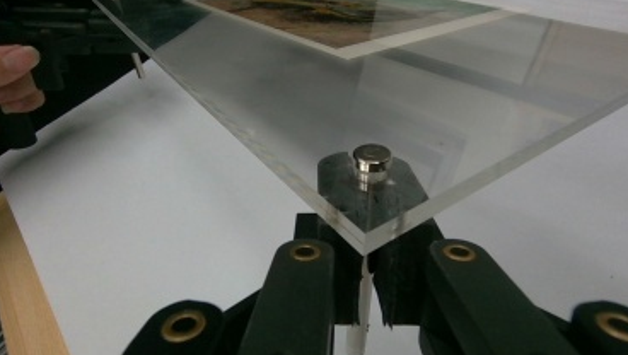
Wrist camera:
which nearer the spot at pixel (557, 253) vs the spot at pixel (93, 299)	The spot at pixel (557, 253)
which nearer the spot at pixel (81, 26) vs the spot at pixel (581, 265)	The spot at pixel (581, 265)
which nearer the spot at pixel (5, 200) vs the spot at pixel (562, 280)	The spot at pixel (562, 280)
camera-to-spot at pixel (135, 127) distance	12.4 inches
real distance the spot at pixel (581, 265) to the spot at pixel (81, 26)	13.4 inches
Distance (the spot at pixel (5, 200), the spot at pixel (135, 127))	4.4 inches
